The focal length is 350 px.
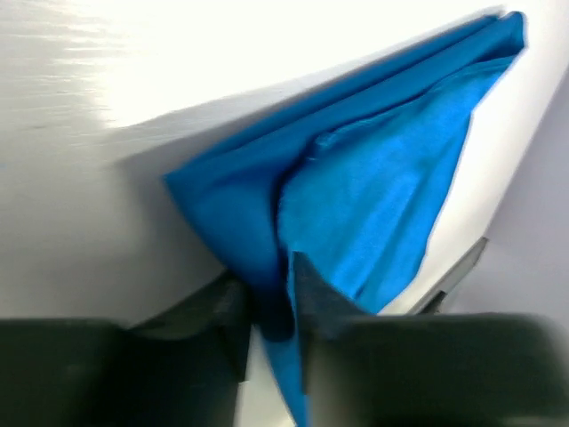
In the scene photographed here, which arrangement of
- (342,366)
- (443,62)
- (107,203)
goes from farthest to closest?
(443,62) → (107,203) → (342,366)

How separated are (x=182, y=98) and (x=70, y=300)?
6.4 cm

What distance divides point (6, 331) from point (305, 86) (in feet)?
0.367

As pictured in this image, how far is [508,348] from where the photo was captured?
1.23 inches

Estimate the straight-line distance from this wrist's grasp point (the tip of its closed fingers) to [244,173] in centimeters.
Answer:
5.2

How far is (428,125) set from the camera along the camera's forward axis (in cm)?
18.1

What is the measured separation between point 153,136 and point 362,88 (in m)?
0.090

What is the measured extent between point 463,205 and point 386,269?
0.648 feet

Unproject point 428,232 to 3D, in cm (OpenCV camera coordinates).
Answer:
(11.9, 1.2, 29.3)

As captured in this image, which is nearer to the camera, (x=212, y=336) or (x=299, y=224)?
(x=212, y=336)

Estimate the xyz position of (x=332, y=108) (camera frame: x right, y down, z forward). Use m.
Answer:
(0.017, -0.041, 0.129)

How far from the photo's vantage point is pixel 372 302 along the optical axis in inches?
10.54

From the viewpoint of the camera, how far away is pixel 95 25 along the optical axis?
0.071m

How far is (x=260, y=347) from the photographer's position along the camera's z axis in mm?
191

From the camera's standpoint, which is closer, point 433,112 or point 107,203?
point 107,203

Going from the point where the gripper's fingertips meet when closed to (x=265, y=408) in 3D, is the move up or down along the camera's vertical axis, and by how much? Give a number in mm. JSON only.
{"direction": "down", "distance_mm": 117}

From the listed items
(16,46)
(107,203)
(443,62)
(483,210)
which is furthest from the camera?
(483,210)

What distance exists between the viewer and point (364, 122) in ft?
0.466

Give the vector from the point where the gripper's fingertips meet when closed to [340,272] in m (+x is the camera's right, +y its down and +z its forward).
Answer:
(0.034, 0.012, 0.034)

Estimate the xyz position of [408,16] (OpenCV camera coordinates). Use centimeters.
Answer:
(5.2, -8.7, 14.8)

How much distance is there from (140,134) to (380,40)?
106mm

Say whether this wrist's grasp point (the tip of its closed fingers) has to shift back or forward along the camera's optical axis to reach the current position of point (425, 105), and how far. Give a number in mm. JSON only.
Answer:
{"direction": "forward", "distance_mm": 24}

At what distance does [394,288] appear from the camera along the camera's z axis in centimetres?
29.5

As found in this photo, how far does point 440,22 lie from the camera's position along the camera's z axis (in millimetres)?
168

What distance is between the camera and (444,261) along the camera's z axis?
481 mm

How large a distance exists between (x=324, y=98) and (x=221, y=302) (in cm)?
8.4

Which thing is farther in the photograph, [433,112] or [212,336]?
[433,112]
